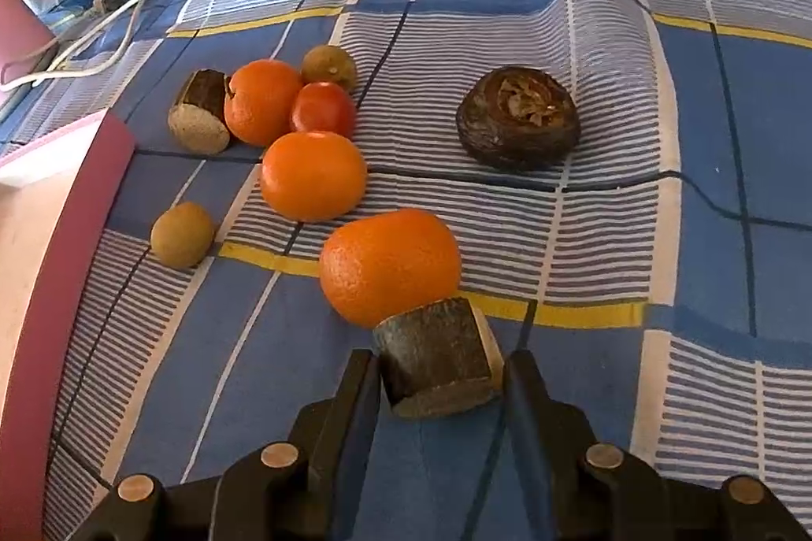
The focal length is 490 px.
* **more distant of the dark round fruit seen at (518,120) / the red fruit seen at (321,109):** the red fruit
